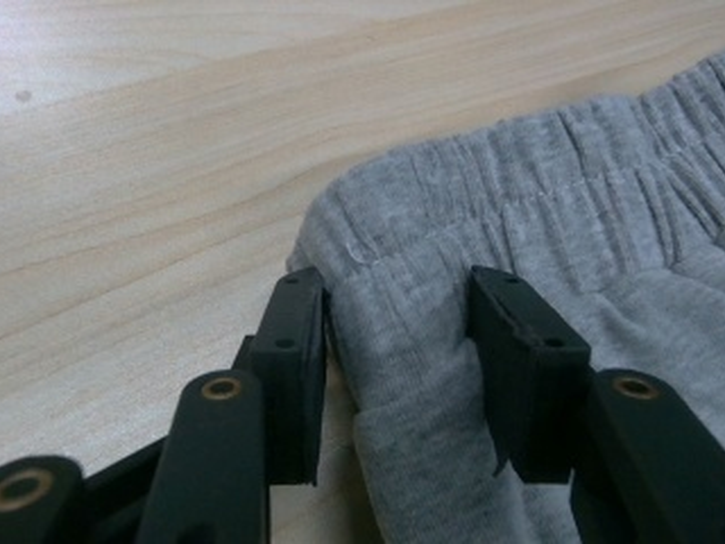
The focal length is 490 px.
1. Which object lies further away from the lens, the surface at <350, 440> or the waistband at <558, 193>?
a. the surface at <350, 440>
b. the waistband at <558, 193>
b. the waistband at <558, 193>
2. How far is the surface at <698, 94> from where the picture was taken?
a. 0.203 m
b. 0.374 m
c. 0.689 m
a. 0.203 m
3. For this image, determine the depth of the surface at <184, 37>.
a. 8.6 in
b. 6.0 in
b. 6.0 in
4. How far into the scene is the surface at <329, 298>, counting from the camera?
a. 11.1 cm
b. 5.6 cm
a. 11.1 cm
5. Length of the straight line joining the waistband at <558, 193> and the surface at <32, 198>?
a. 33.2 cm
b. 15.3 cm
b. 15.3 cm
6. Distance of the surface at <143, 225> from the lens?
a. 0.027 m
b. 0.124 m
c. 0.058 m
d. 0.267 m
b. 0.124 m
